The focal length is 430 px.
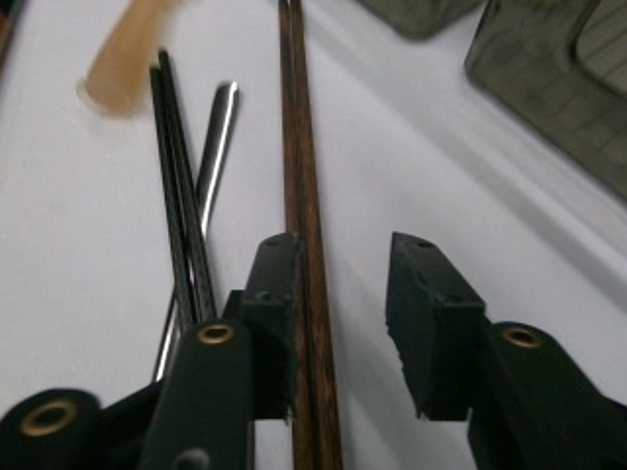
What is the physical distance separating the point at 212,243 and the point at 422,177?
76mm

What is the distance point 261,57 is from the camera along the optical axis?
0.182m

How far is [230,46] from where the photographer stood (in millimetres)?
186

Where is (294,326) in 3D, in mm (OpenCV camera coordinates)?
(-3, 16, 73)

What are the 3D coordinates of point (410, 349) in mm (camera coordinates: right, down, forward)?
(18, 22, 82)

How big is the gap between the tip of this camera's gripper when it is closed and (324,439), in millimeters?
48

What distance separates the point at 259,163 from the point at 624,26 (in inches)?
6.38

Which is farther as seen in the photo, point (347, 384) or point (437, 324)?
point (347, 384)

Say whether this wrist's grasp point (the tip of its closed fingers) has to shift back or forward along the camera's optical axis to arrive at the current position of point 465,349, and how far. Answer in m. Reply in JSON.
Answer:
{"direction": "back", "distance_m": 0.042}

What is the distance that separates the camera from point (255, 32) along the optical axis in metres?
0.189

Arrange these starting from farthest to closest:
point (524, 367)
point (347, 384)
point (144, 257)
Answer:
point (144, 257) > point (347, 384) > point (524, 367)

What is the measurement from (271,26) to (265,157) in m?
0.073

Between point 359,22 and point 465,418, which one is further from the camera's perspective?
point 359,22

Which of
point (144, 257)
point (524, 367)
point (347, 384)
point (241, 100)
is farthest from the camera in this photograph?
point (241, 100)

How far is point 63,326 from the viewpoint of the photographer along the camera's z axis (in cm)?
13.2

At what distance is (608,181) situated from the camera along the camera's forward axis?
0.475 ft

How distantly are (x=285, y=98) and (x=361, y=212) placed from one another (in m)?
0.059

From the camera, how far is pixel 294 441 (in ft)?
0.372

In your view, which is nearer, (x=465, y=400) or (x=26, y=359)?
(x=465, y=400)

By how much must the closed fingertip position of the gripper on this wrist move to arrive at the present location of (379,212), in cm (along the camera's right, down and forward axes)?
(1.7, -1.4, 3.3)

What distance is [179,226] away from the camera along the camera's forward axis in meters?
0.143

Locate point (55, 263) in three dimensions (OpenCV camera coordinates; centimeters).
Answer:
(-8.8, 1.0, 14.2)

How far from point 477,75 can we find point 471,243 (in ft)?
0.229

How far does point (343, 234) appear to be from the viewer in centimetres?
14.2

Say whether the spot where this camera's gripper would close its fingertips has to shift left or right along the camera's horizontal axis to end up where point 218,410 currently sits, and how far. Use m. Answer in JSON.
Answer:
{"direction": "left", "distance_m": 0.017}

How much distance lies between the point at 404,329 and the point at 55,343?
0.109 metres

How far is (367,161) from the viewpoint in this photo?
0.155 meters
